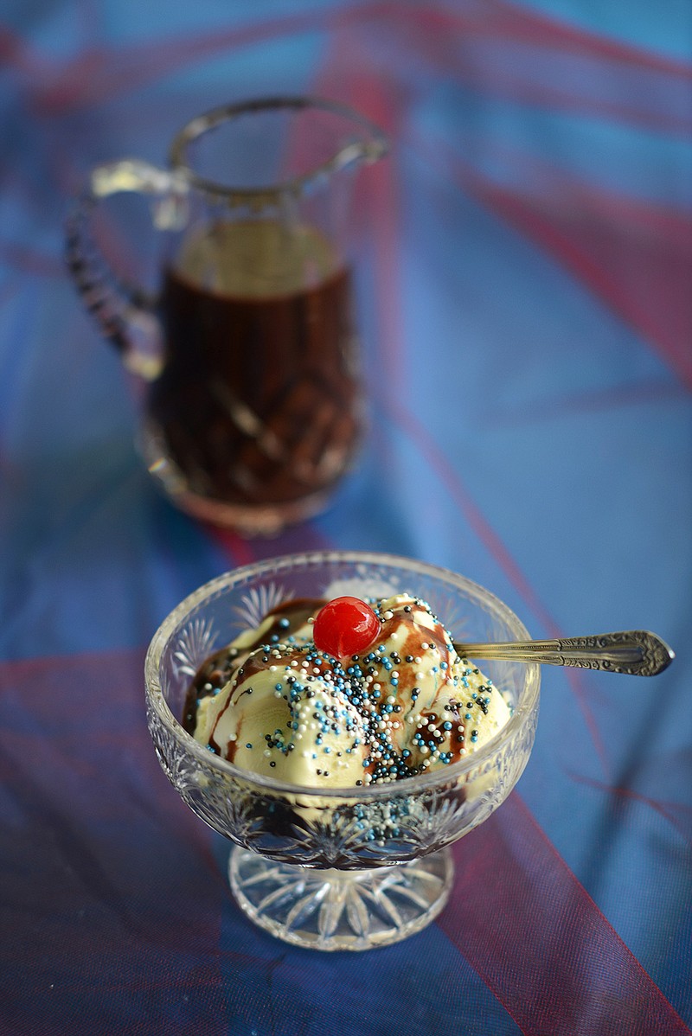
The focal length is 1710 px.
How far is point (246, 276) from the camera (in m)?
0.57
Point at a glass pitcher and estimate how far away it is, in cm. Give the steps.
Position in the image: (240, 309)
Endpoints: (240, 529), (244, 104)
Apparent size = √((244 − 240)² + (529 − 104)²) = 425 px
Physical size ≈ 14.7 cm
Depth = focal length × physical size ÷ apparent size = 1710 × 14.7 ÷ 425 = 59.1 cm
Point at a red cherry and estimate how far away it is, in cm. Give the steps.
Position in the image: (345, 627)
Endpoints: (313, 638), (376, 616)
Apparent size = √((376 − 313)² + (638 − 616)²) = 67 px
Physical size ≈ 1.8 cm
Depth = focal length × physical size ÷ apparent size = 1710 × 1.8 ÷ 67 = 45.9 cm
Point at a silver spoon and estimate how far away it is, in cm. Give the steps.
Position in the image: (585, 653)
Endpoints: (454, 647), (674, 655)
Apparent size = √((674 − 454)² + (655 − 647)²) = 220 px
Physical size ≈ 5.6 cm
Depth = focal length × physical size ÷ apparent size = 1710 × 5.6 ÷ 220 = 43.5 cm
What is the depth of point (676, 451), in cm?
64.2
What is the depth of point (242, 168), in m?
0.61
